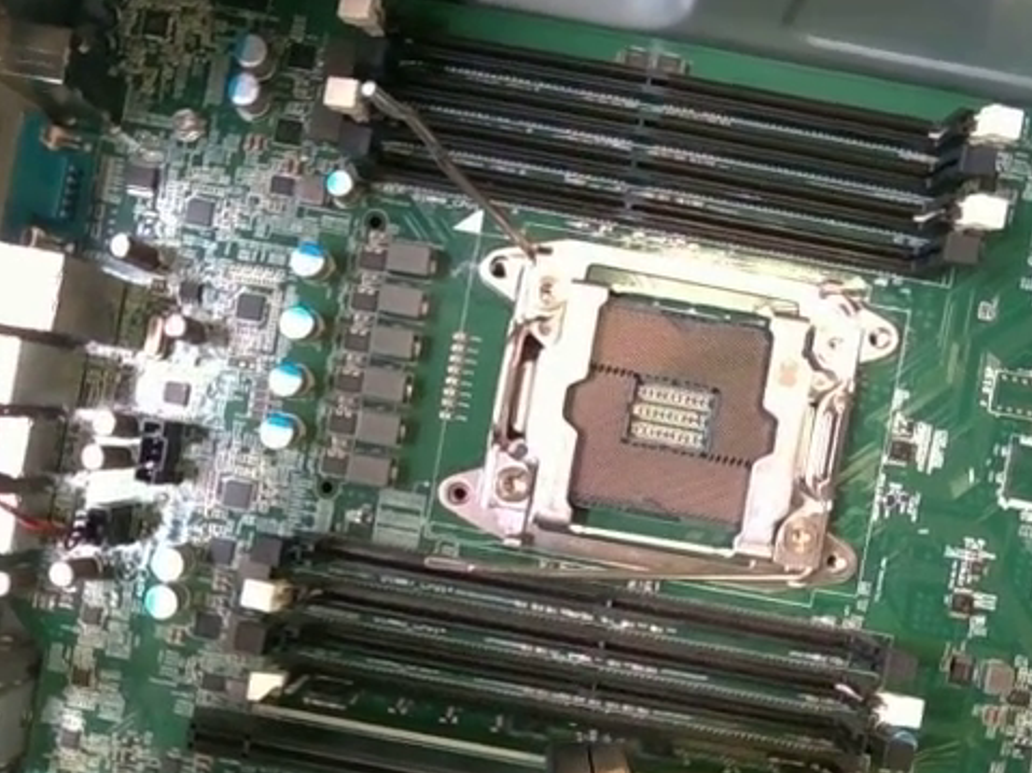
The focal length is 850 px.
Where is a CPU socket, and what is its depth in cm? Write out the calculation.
Position in the image: (671, 412)
Opposite edges: (499, 389), (840, 449)
Apparent size = √((840 − 499)² + (449 − 389)²) = 346 px
True size ≈ 8.3 cm
Distance from the camera = focal length × true size ÷ apparent size = 850 × 8.3 ÷ 346 = 20.4 cm
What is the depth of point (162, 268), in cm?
21.0
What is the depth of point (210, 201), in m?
0.208
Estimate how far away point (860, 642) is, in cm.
19.7
